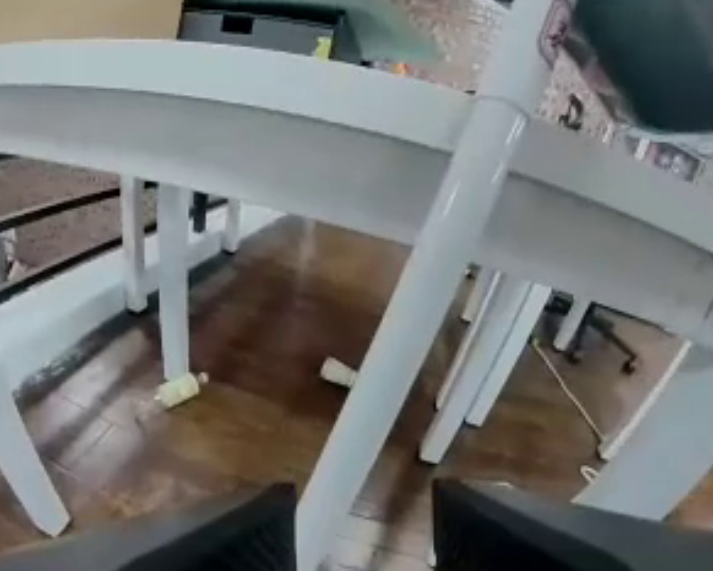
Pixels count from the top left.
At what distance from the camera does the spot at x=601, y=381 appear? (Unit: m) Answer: ~1.522 meters.
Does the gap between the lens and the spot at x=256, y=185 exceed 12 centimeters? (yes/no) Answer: Yes.
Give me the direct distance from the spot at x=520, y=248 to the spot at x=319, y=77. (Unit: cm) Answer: ~12.1 centimeters.
